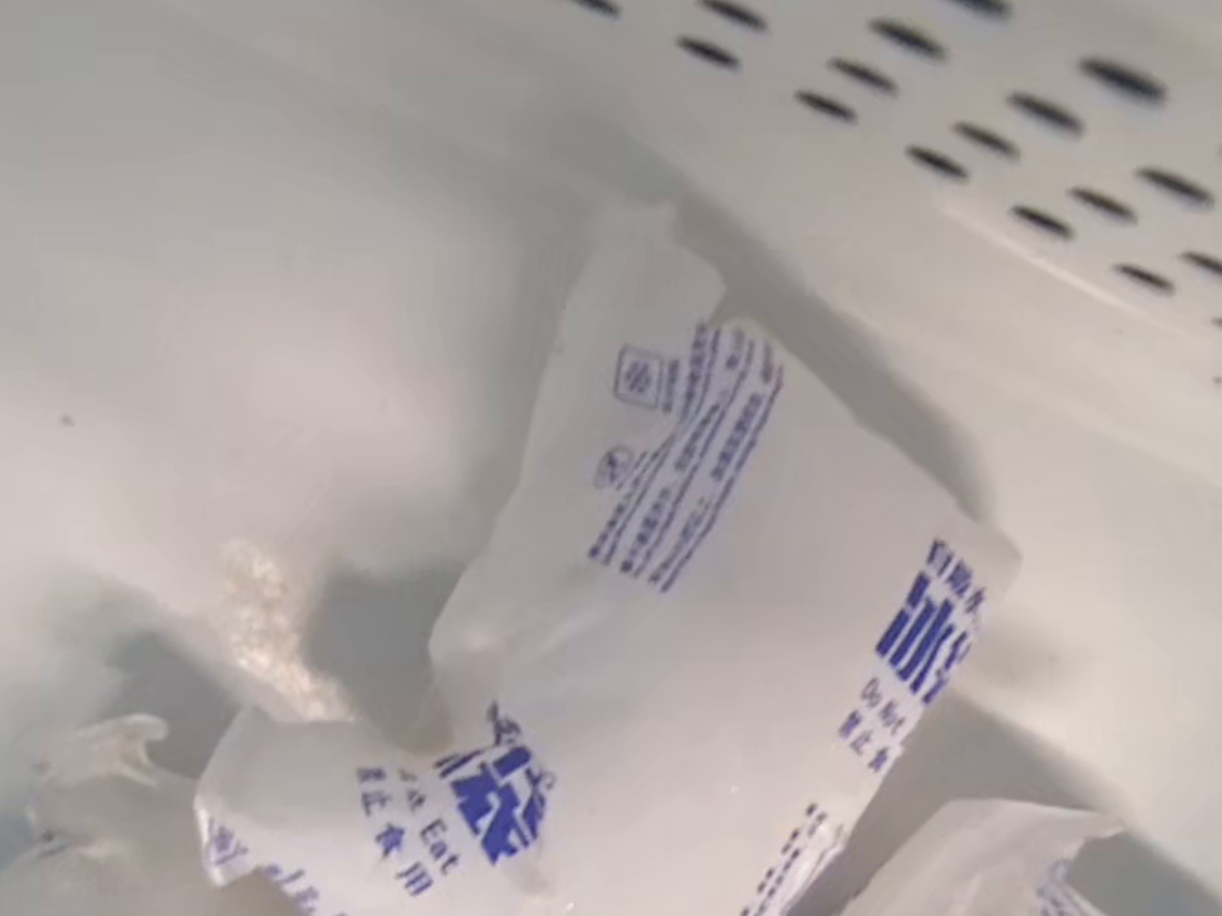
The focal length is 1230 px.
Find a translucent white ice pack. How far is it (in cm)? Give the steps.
Pixel: (726, 594)
Opposite edges: (459, 585), (826, 858)
Apparent size = √((826 − 459)² + (858 − 585)²) = 457 px
Actual size ≈ 5.7 cm
Distance from the camera = focal length × actual size ÷ apparent size = 1230 × 5.7 ÷ 457 = 15.3 cm
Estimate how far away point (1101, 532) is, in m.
0.184
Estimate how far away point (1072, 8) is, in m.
0.092
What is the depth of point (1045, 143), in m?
0.120
